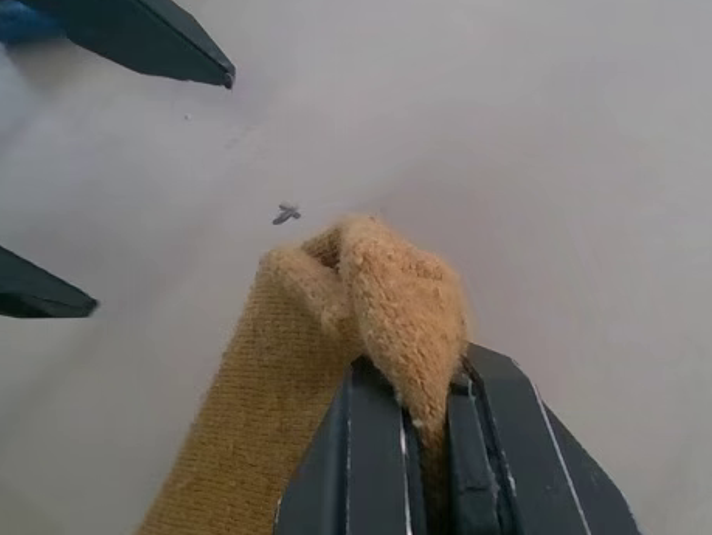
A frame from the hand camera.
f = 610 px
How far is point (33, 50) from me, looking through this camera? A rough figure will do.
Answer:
roughly 0.23 metres
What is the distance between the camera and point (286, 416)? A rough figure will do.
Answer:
roughly 0.10 metres
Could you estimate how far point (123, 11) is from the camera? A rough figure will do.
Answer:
roughly 0.17 metres
